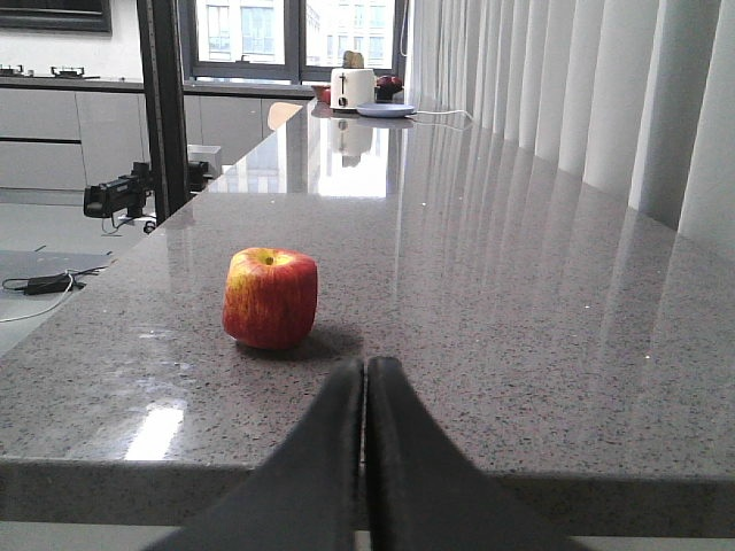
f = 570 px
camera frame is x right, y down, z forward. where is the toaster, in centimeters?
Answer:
(-6.1, -64.9, 219.4)
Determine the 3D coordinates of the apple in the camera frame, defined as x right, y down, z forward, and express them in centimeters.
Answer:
(-6.4, 3.0, 37.8)
